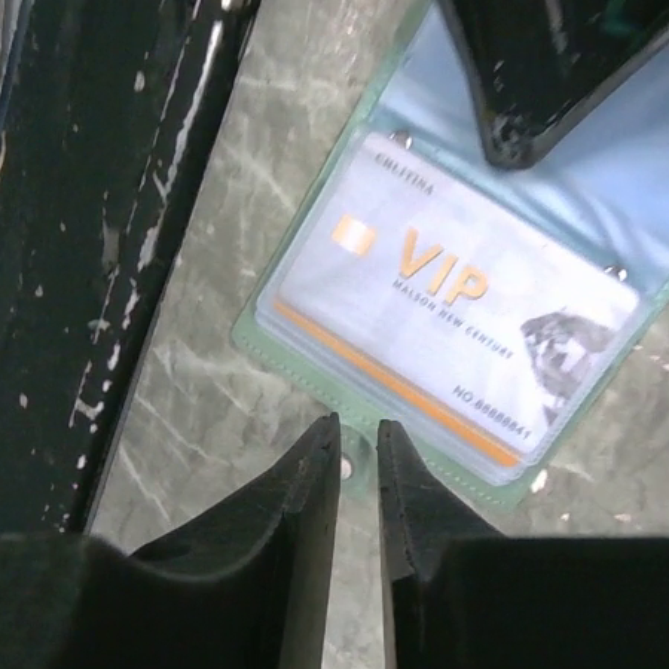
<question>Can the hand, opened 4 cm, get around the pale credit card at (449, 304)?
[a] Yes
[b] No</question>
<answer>b</answer>
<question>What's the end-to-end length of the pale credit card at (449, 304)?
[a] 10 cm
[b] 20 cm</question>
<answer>a</answer>
